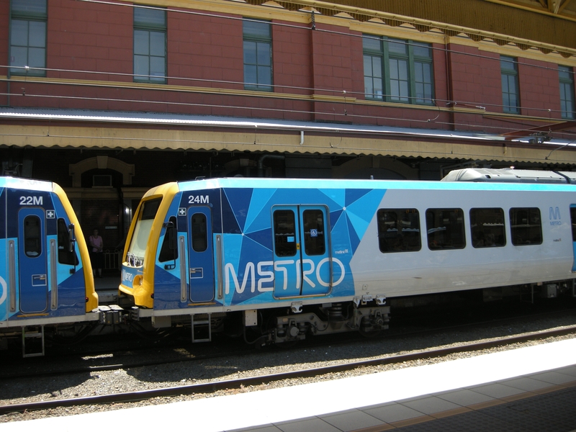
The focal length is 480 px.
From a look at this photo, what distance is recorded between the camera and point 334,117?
48.2 ft

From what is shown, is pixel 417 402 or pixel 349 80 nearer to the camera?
pixel 417 402

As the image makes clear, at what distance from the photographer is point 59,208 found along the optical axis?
757cm

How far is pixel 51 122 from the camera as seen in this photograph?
33.5 ft

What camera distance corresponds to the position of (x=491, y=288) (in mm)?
11266

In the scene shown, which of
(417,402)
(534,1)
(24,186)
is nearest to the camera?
(417,402)

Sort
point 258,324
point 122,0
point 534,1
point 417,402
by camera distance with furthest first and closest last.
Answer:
point 534,1, point 122,0, point 258,324, point 417,402

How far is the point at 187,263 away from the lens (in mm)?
7875

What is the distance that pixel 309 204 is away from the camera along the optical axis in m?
8.72

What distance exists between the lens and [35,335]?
7480mm

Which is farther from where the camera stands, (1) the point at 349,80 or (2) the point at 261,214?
(1) the point at 349,80

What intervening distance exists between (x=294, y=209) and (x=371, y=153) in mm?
4901

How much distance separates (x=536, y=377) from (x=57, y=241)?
731 cm

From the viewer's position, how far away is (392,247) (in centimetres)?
938

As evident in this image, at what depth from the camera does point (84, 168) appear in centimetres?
1428

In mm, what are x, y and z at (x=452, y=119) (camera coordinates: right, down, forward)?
(5642, -3321, 16438)

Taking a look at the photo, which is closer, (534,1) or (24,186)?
(24,186)

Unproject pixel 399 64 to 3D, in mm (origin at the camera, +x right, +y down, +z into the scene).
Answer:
(3788, -5128, 16219)

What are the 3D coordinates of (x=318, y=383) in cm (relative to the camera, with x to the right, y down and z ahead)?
(43, 233, 667)

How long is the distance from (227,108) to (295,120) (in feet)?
6.87

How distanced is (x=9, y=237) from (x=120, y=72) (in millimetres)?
7335

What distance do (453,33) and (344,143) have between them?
291 inches

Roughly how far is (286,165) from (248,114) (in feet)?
6.16
